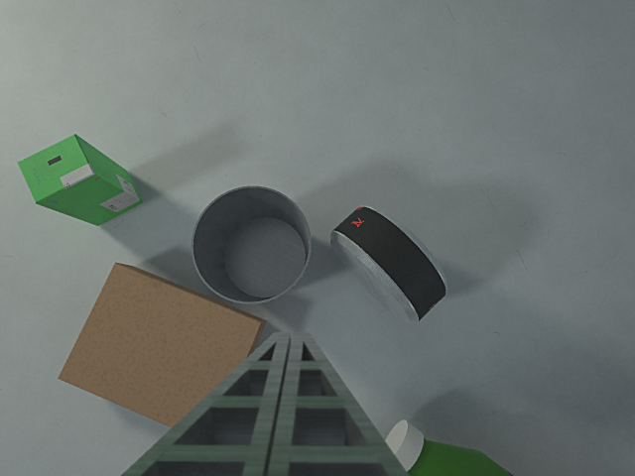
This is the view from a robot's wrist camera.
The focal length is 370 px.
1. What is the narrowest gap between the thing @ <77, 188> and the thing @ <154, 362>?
4.4 centimeters
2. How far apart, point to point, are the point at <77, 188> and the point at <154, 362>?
12.9 centimeters
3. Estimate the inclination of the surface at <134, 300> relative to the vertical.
90°
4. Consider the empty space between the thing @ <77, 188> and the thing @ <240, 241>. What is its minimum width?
7.6 centimeters
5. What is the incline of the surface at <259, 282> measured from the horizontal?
0°
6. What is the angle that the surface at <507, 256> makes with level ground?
0°
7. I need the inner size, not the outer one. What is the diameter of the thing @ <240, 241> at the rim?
7.2 centimeters
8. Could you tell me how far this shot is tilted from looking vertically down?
10°
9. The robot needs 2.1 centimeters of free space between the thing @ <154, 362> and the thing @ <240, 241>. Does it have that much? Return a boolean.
false
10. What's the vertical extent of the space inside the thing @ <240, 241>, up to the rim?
6.7 centimeters
